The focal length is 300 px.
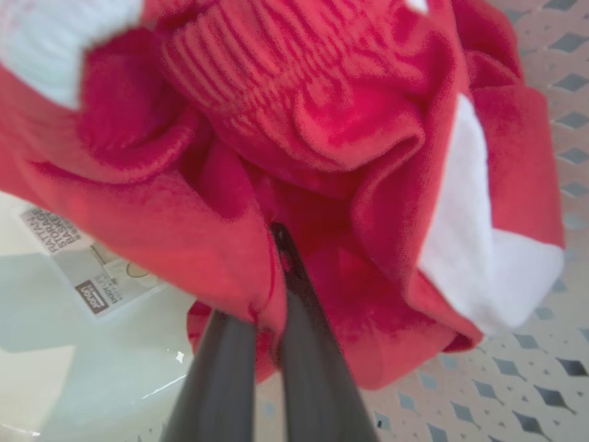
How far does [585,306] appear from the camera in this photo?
0.101 m

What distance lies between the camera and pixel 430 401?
0.388ft

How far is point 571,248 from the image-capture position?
0.102m

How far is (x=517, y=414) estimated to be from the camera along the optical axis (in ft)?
0.336

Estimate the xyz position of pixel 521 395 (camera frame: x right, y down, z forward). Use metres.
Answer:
(0.077, 0.059, 0.105)

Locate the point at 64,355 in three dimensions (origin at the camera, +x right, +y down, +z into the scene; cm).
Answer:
(-11.1, 6.5, 13.6)

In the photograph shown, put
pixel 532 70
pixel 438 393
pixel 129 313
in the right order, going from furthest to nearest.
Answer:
pixel 129 313 > pixel 438 393 > pixel 532 70

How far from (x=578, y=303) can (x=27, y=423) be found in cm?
24.0

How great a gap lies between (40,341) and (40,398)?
0.032 meters

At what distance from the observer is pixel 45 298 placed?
127 millimetres

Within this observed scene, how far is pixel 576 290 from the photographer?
103 mm

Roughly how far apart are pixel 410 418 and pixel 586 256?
3.27 inches

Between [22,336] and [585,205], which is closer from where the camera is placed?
[585,205]

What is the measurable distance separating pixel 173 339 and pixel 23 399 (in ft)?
0.249

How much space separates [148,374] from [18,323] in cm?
6.6

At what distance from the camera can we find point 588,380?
9.6 cm

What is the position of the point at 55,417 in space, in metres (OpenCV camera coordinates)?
(-0.120, 0.100, 0.140)

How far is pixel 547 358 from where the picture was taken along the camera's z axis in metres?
0.105

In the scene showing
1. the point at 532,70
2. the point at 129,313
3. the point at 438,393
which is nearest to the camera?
the point at 532,70

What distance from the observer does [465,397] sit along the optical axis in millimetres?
113

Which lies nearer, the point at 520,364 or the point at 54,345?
the point at 520,364

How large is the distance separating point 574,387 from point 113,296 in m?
0.182

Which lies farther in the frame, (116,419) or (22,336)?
(116,419)
